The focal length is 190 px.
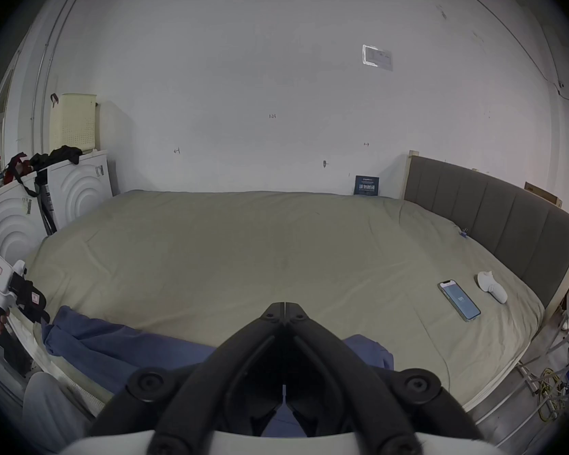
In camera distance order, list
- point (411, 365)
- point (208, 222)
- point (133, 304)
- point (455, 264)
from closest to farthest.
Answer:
1. point (411, 365)
2. point (133, 304)
3. point (455, 264)
4. point (208, 222)

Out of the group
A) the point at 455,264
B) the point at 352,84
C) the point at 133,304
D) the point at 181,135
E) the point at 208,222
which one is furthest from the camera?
the point at 181,135

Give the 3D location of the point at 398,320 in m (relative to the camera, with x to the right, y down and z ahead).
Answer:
(0.230, 0.192, 0.320)

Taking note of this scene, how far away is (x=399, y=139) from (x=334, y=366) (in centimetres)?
140.7

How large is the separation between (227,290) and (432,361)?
0.436m

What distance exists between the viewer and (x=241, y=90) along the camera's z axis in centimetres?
94.2

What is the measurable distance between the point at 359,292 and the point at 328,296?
2.92 inches

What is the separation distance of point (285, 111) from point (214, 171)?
57.1cm

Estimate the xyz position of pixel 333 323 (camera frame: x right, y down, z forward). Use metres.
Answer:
(0.091, 0.181, 0.330)

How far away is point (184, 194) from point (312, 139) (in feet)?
2.730

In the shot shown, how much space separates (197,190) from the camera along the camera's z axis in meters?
1.193

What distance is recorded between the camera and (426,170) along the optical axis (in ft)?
2.882

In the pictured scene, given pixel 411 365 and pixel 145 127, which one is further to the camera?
pixel 145 127

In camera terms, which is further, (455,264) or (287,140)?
(287,140)

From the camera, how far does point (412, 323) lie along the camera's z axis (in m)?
0.309

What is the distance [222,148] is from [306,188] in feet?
1.930

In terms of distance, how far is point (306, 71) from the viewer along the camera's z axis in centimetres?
89.4

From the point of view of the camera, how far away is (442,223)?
2.255ft

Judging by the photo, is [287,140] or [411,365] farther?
[287,140]

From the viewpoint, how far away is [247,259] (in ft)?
1.649

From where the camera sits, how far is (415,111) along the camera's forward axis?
96.3cm

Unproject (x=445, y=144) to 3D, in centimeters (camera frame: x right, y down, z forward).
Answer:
(123.0, -62.5, 104.4)

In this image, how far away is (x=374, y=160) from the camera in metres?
1.126
